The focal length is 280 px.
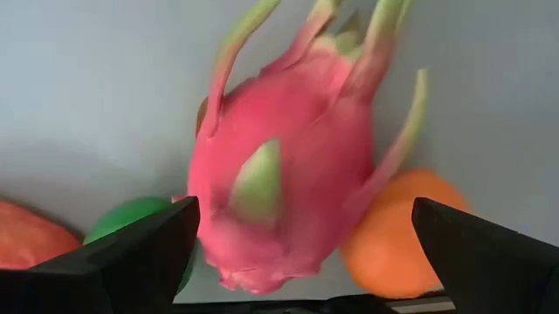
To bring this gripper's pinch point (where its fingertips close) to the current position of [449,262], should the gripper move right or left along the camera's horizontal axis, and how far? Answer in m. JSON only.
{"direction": "right", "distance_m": 0.042}

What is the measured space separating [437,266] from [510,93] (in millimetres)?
140

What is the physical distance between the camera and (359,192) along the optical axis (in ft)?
0.42

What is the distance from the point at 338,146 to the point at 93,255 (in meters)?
0.09

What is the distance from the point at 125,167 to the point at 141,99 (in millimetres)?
50

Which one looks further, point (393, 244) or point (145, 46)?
point (145, 46)

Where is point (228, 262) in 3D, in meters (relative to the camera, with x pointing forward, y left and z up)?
(0.119, 0.023, -0.044)

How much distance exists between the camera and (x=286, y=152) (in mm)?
107

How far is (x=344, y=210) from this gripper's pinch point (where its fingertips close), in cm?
2.6

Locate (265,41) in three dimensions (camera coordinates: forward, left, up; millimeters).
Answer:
(160, 9, 67)

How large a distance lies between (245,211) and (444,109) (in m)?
0.14

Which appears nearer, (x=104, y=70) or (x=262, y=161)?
(x=262, y=161)

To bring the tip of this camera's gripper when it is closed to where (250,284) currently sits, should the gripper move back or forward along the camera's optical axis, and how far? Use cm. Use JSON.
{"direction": "forward", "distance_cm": 2.4}

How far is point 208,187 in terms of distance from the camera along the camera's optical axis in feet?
0.38

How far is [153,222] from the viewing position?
0.264 ft

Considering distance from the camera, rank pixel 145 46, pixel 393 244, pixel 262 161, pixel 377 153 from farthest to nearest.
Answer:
pixel 377 153, pixel 145 46, pixel 393 244, pixel 262 161

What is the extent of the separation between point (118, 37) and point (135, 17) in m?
0.02

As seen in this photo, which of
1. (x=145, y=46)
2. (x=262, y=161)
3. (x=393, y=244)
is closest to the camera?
(x=262, y=161)

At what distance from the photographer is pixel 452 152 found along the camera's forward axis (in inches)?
7.31

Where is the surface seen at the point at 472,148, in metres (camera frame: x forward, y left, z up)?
(0.185, -0.125, 0.007)

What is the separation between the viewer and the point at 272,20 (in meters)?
0.16

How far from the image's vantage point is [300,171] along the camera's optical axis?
110 millimetres

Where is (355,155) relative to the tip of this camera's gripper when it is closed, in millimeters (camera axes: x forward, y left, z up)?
(13, -22, 21)

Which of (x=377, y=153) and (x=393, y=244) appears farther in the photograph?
(x=377, y=153)

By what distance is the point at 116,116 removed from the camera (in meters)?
0.18

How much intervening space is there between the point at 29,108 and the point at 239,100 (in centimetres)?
15.2

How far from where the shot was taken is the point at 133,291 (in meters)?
0.07
